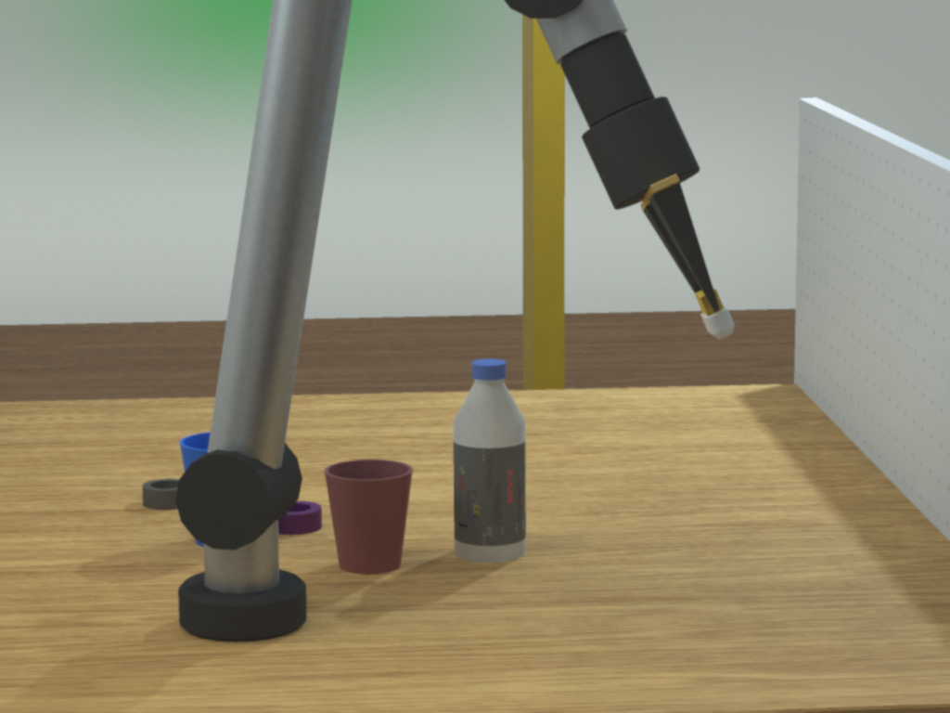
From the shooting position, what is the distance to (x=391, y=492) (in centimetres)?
222.0

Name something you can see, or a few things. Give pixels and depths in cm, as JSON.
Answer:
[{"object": "plug", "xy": [716, 318], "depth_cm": 194.3}]

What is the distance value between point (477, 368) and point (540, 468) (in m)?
0.37

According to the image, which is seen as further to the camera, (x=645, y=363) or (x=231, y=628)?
(x=645, y=363)

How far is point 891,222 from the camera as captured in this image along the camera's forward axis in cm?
252.7

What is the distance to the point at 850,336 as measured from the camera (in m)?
2.72

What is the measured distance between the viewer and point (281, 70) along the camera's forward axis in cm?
197.0

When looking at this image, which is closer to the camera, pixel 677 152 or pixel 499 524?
pixel 677 152

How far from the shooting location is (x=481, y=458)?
2.25 m

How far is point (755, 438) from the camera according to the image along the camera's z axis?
8.967 ft

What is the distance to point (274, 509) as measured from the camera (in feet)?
6.70

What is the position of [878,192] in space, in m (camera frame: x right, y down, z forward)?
(0.402, -0.163, 2.578)

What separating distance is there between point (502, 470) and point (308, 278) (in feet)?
1.05

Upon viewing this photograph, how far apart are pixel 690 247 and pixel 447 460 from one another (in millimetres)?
766

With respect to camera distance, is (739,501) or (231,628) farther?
(739,501)

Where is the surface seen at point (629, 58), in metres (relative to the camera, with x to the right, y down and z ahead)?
(0.117, -0.225, 1.952)

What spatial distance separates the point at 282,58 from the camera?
6.458ft

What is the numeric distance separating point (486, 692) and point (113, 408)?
42.27 inches
